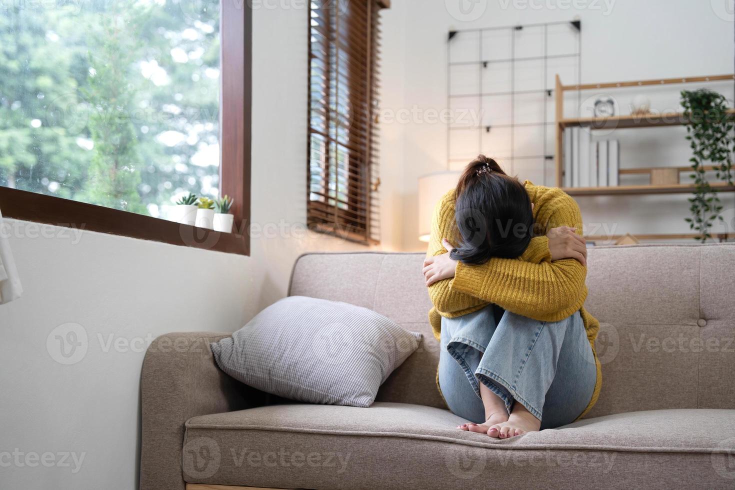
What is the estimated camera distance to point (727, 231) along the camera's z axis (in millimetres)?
3336

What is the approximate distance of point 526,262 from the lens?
1.46 metres

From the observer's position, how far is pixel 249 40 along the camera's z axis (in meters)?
2.20

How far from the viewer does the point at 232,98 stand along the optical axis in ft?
7.13

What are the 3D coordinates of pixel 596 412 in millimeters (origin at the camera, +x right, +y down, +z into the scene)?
(580, 425, 1713)

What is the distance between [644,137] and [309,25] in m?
1.94

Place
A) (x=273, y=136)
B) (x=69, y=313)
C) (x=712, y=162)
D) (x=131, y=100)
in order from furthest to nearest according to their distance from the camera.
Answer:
1. (x=712, y=162)
2. (x=273, y=136)
3. (x=131, y=100)
4. (x=69, y=313)

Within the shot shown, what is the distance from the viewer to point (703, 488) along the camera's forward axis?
1190mm

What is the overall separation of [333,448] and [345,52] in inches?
86.2

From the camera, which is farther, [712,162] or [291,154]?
[712,162]

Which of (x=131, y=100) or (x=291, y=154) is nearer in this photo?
(x=131, y=100)

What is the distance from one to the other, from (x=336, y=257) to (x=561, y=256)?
2.80 ft

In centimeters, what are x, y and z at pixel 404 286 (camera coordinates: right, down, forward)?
(11, 12, 202)

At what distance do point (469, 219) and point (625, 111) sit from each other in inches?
97.1

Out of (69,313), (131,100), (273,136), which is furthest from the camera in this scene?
(273,136)

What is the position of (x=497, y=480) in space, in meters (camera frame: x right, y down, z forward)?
(0.25, 0.45, 1.28)

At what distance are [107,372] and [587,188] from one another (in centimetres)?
263

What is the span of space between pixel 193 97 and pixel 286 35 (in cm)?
53

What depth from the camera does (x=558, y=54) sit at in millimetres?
3732

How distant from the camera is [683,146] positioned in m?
3.54

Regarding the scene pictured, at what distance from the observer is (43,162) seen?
4.90ft

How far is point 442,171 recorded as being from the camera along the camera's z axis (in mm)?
3654

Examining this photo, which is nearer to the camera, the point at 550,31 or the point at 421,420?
the point at 421,420
